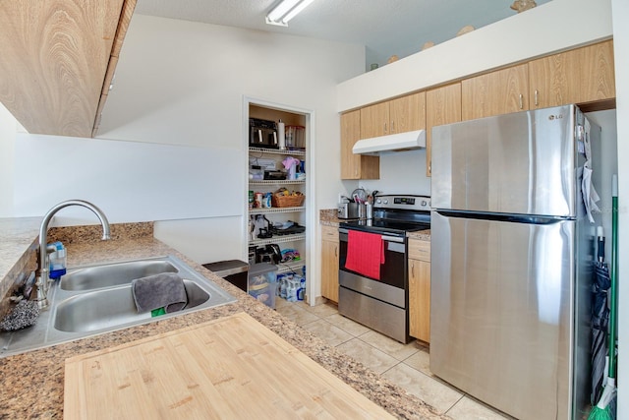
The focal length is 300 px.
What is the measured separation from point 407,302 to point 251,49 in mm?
2586

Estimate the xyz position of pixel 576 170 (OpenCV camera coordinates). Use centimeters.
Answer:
(124, -19, 143)

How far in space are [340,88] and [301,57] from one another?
0.53 m

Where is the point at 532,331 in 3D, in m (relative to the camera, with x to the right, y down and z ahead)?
(1.11, 0.62, 1.54)

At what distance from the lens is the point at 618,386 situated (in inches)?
57.1

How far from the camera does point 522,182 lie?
1.57 m

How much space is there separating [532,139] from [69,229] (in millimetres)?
2798

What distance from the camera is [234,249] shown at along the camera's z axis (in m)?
2.71

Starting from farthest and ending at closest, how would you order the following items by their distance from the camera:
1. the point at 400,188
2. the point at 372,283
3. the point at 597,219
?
the point at 400,188
the point at 372,283
the point at 597,219

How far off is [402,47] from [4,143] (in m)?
3.51

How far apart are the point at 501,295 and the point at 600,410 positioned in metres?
0.66

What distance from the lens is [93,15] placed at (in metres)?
0.53

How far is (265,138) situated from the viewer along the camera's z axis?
10.2ft

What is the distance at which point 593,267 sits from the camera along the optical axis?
1.72 meters

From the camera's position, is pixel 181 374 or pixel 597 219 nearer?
pixel 181 374

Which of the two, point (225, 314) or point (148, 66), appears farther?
point (148, 66)

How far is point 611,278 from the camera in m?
1.80

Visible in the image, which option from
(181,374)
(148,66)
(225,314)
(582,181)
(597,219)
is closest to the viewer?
(181,374)

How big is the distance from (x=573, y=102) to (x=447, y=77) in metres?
0.87

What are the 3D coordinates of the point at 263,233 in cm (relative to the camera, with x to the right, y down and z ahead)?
(-54, 25, 319)

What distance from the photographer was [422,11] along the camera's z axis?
2.53 m

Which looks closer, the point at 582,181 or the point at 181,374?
the point at 181,374

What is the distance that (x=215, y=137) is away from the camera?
2.56 m
